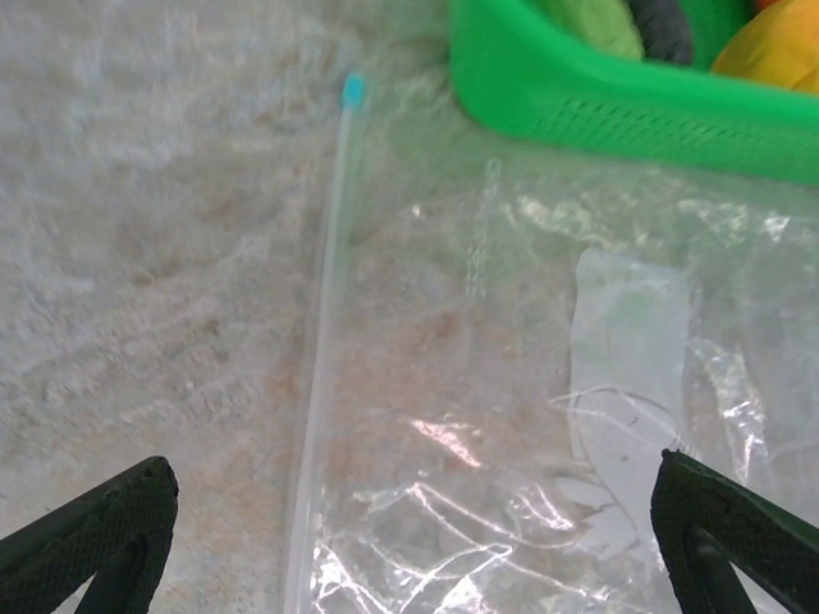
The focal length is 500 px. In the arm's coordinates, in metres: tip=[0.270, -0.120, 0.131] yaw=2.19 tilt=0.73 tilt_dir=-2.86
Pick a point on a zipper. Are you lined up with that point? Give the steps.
Zipper: pixel (326, 294)
Spot straight below the gripper: (329, 443)
Offset right in the picture ≈ -0.002 m
Offset up in the picture ≈ 0.066 m
Picture right, in the arm's axes = (cos(yaw), sin(yaw)) = (cos(2.19), sin(2.19)) = (-0.580, 0.814)
Picture up, in the arm's axes = (-sin(yaw), cos(yaw)) = (-0.814, -0.580)
Move = offset right * picture right + offset up * picture up = -0.002 * (-0.580, 0.814) + 0.066 * (-0.814, -0.580) = (-0.053, -0.040) m
Target = tip + move = (0.270, -0.120) + (-0.053, -0.040) = (0.217, -0.160) m
Length of the move = sqrt((-0.053)^2 + (-0.040)^2) = 0.066 m
Lined up (within 0.02 m)? 0.066 >= 0.02, so no
